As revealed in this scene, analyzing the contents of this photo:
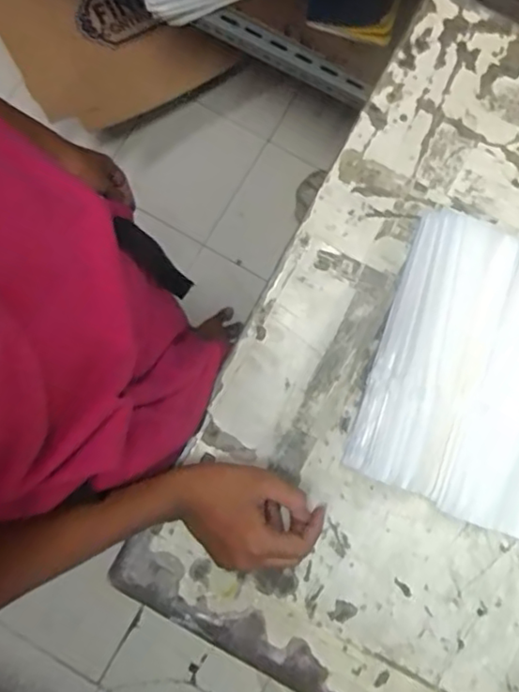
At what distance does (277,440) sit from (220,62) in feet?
3.659

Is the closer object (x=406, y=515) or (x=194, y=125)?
(x=406, y=515)

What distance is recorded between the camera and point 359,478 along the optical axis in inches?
24.45

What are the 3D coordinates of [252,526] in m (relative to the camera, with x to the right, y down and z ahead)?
(-0.004, 0.151, 0.558)

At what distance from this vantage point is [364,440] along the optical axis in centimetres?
59.5

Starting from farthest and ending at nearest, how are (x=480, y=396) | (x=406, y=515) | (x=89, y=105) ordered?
(x=89, y=105)
(x=406, y=515)
(x=480, y=396)

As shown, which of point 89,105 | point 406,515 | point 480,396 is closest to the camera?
point 480,396

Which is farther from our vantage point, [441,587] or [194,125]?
[194,125]

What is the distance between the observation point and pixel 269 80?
144.5 cm

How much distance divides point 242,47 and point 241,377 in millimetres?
701

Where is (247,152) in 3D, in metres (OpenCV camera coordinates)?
(-0.030, -0.476, 1.487)

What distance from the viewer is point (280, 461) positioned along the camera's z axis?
0.624 metres

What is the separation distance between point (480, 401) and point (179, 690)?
1.124m

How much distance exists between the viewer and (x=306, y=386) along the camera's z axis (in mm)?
628

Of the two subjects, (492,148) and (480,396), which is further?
(492,148)

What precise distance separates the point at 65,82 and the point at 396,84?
3.291ft

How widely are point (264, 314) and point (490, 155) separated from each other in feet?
0.969

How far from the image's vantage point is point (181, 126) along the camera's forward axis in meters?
1.488

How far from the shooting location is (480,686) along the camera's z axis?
23.82 inches

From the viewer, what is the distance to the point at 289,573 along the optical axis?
618 millimetres

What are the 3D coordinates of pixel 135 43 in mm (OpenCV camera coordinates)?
(-287, -699, 1387)

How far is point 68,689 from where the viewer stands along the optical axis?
4.607 ft

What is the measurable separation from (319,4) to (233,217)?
59.0 centimetres
